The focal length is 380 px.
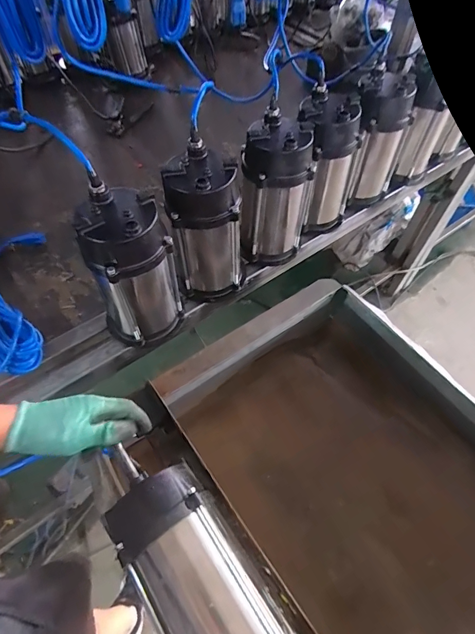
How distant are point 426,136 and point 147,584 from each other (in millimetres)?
980

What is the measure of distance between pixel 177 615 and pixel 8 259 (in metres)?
0.70

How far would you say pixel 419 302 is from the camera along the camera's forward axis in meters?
1.65

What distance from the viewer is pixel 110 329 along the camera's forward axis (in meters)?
0.71

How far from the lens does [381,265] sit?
1.75 m

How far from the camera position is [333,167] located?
744 millimetres

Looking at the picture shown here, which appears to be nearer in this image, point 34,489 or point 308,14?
point 34,489

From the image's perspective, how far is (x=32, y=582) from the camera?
1.629 feet

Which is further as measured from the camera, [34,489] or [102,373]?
[34,489]

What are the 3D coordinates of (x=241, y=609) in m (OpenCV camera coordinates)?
(0.004, 0.295, 0.383)

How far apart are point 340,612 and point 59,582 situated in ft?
1.51

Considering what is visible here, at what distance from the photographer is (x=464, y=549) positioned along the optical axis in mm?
659

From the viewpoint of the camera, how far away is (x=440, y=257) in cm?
179.4

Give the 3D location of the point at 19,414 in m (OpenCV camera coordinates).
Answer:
(-0.243, 0.108, 0.421)

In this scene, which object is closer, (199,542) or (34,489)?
(199,542)

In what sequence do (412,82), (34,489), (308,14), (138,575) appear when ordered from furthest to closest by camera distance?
(308,14), (34,489), (412,82), (138,575)

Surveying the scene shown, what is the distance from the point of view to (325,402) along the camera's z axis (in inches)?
32.03

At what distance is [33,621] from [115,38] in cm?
130.5

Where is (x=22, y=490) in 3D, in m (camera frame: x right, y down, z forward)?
(-0.710, 0.571, 1.250)

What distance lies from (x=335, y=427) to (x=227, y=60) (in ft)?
3.81

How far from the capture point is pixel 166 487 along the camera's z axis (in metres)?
0.44

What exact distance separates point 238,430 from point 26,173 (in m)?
0.84

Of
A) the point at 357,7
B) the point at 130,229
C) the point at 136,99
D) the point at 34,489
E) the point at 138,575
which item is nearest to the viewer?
the point at 138,575
